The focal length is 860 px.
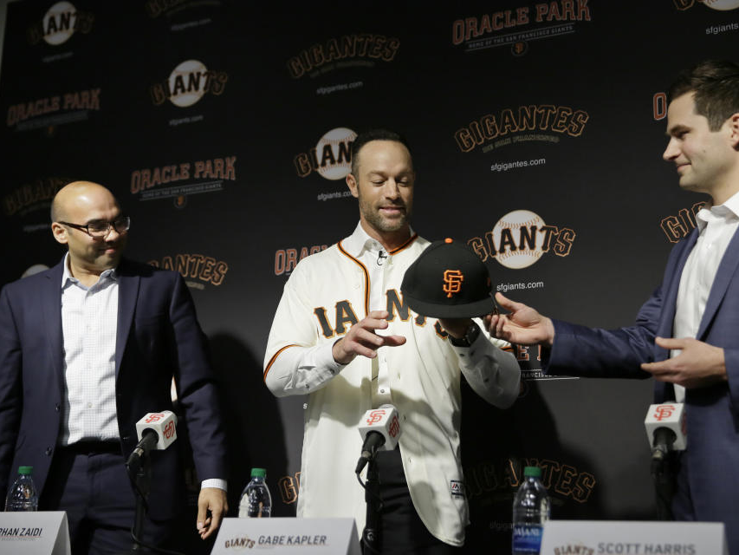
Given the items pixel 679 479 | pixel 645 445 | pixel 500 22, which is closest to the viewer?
pixel 679 479

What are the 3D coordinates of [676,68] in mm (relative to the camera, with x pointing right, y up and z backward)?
(1190, 812, -3311)

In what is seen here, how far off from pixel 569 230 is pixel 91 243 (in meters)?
1.86

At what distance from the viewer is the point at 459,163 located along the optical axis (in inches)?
142

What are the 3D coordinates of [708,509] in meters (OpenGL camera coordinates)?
(0.86, -0.59, -2.15)

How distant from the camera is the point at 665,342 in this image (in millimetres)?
2144

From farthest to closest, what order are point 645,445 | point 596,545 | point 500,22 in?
point 500,22, point 645,445, point 596,545

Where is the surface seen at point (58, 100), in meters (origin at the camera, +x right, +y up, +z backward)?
(-1.64, 0.93, -4.56)

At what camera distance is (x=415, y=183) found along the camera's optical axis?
3665 millimetres

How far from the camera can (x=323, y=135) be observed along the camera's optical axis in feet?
12.8

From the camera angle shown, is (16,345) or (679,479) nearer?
(679,479)

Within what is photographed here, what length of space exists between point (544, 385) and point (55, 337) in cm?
186

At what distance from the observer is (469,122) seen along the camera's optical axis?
363cm

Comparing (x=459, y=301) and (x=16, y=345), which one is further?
(x=16, y=345)

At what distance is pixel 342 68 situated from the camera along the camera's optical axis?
3.94 m

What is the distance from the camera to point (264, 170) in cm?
400

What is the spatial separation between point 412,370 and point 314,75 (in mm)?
1716

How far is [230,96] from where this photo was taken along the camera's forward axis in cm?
416

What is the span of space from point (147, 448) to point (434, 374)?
37.9 inches

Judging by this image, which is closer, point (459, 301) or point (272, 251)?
point (459, 301)

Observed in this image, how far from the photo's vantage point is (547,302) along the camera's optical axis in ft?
11.0

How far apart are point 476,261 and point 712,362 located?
736 mm

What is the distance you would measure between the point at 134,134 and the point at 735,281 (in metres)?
3.08
